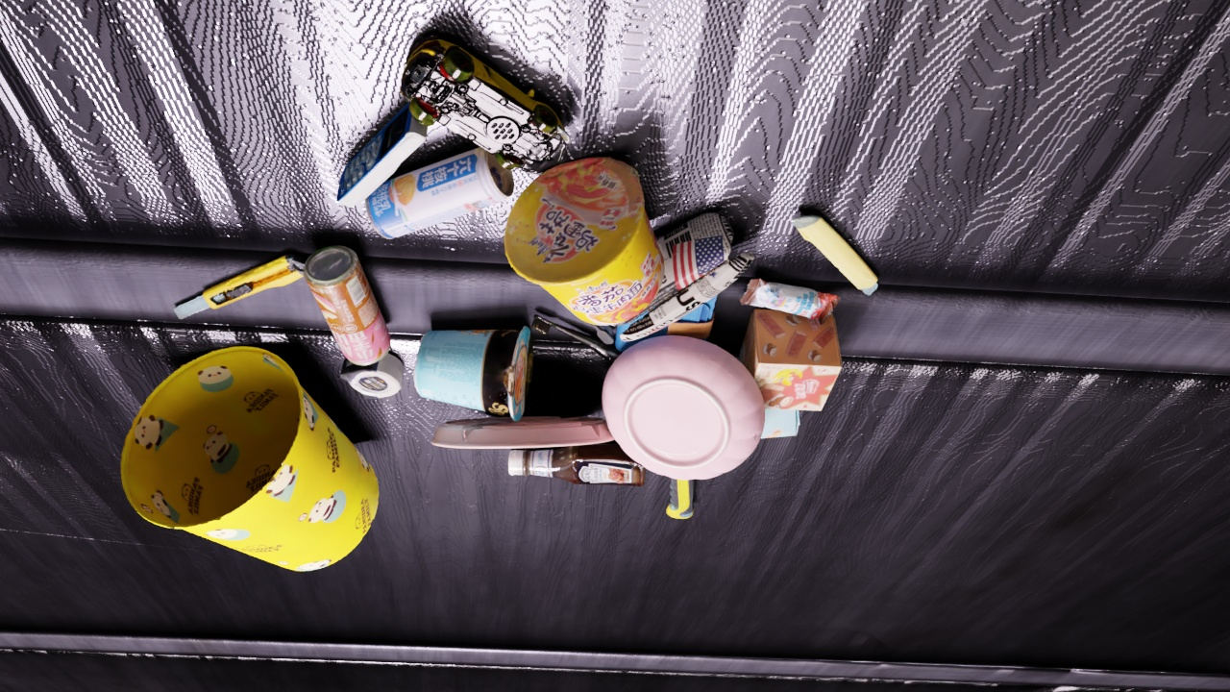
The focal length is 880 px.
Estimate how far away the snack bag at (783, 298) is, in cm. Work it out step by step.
Edges: (747, 289), (833, 310)
True size parallel to the image plane ≈ 9.7 cm
Size in the image = √((833 - 747)² + (310 - 289)²) = 89 px
Distance = focal length · true size / size in the image = 880 · 9.7 / 89 = 95.9 cm
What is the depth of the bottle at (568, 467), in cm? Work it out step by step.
Edges: (508, 468), (644, 471)
True size parallel to the image plane ≈ 19.5 cm
Size in the image = √((644 - 508)² + (471 - 468)²) = 136 px
Distance = focal length · true size / size in the image = 880 · 19.5 / 136 = 126.2 cm
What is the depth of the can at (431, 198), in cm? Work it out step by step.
Edges: (370, 219), (509, 169)
True size parallel to the image plane ≈ 13.8 cm
Size in the image = √((509 - 370)² + (219 - 169)²) = 148 px
Distance = focal length · true size / size in the image = 880 · 13.8 / 148 = 82.1 cm
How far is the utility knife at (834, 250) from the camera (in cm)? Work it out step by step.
Edges: (799, 215), (877, 289)
True size parallel to the image plane ≈ 11.2 cm
Size in the image = √((877 - 799)² + (289 - 215)²) = 108 px
Distance = focal length · true size / size in the image = 880 · 11.2 / 108 = 91.3 cm
